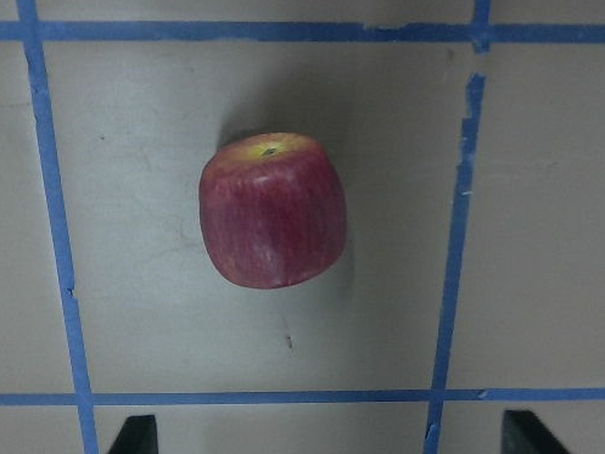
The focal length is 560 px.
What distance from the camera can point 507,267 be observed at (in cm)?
35.9

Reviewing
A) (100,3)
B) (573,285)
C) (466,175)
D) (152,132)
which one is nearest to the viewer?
(100,3)

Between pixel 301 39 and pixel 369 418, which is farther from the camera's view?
pixel 369 418

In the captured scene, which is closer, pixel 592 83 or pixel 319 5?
pixel 319 5

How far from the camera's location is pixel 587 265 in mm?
362

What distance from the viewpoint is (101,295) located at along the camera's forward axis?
35.0 cm

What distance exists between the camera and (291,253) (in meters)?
0.266

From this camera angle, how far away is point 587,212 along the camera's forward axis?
0.348m

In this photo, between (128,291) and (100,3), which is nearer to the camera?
(100,3)

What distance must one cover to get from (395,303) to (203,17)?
207mm

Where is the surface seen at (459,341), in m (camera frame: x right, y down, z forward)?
(0.104, 0.076, 0.379)

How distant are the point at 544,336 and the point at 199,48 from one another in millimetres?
286

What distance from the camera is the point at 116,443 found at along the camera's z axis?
0.128 meters

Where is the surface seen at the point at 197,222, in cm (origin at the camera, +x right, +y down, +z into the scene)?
(-6.3, -0.3, 33.6)

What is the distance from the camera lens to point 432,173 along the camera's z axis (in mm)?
333

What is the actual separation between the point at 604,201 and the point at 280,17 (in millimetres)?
221

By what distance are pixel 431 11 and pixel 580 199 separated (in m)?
0.145

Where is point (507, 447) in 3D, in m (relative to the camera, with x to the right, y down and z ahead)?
(0.051, 0.055, 0.144)

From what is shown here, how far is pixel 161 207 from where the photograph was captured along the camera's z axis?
33.1 centimetres

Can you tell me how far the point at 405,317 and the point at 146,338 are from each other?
0.554 feet

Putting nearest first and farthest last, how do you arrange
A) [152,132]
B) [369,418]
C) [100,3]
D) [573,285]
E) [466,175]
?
[100,3] → [152,132] → [466,175] → [573,285] → [369,418]

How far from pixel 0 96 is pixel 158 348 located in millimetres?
179

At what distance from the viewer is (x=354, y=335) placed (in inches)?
14.67
